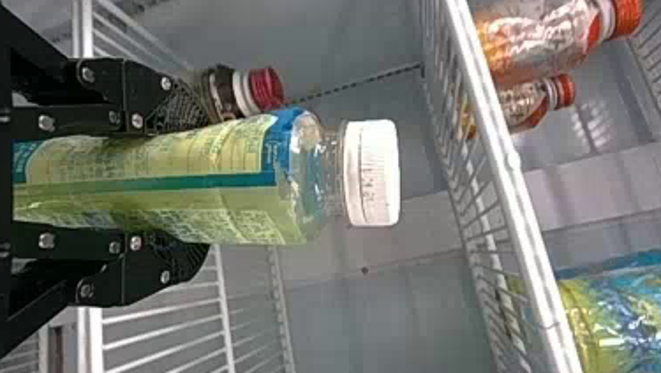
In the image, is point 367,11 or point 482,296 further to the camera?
point 482,296

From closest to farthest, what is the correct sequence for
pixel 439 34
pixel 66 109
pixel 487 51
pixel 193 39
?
pixel 66 109 → pixel 487 51 → pixel 439 34 → pixel 193 39

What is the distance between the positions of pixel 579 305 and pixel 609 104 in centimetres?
41.5

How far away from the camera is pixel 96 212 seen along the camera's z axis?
0.500 feet

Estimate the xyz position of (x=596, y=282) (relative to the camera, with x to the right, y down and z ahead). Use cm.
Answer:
(17.6, 6.4, 25.0)

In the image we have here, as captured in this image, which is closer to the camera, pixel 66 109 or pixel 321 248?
pixel 66 109

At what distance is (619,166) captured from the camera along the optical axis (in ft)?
1.608

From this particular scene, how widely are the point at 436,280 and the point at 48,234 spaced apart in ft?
1.657

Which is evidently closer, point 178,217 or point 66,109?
point 66,109

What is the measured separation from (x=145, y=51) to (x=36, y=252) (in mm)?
353

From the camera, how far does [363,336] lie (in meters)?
0.547

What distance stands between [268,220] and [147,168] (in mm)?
50

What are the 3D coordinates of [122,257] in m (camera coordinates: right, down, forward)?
(-0.067, 0.023, 0.124)

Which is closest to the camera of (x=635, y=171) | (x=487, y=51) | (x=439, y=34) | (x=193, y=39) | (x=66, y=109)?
(x=66, y=109)

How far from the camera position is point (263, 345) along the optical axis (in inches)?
21.76

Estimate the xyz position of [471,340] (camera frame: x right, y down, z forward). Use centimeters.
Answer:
(18.8, 20.6, 51.0)

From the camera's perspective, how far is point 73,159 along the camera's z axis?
151mm

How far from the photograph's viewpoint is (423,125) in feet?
1.887

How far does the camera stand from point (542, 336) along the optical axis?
0.659 ft

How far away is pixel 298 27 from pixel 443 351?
0.455m

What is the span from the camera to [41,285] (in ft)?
0.353

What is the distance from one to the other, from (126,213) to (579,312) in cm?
26.1

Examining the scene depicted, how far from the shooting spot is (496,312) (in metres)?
0.464
